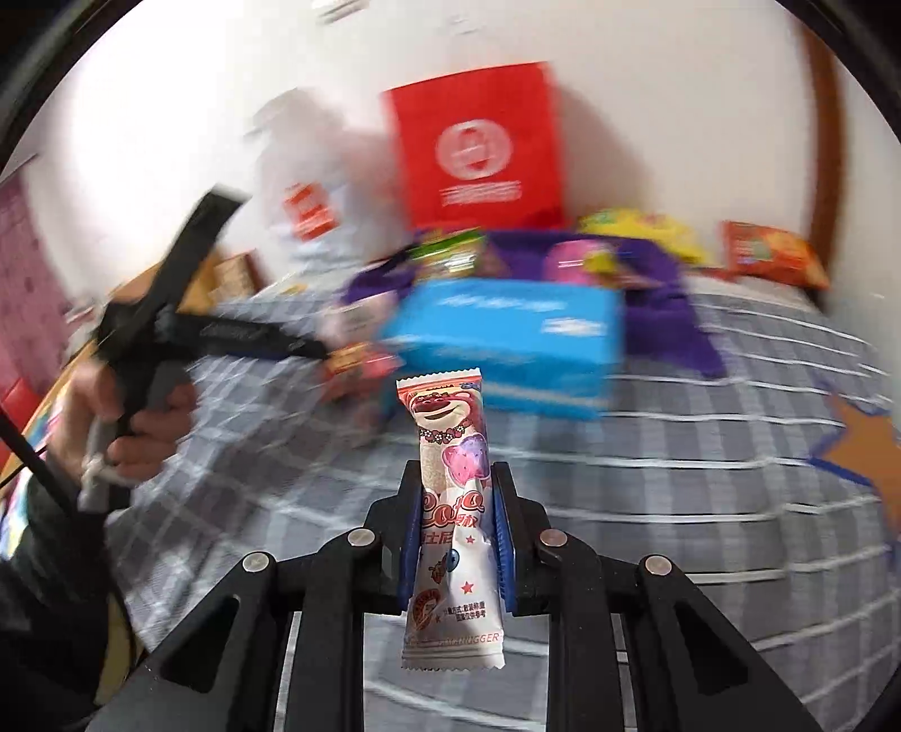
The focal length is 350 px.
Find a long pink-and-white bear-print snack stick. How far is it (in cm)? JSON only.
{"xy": [455, 629], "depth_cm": 7.2}
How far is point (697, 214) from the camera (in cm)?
41.5
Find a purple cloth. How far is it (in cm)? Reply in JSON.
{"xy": [661, 329], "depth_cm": 23.3}
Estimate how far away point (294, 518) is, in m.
0.18
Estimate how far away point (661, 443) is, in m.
0.19
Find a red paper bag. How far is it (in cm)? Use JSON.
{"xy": [480, 159], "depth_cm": 39.6}
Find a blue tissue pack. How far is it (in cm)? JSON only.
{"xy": [545, 344], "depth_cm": 19.1}
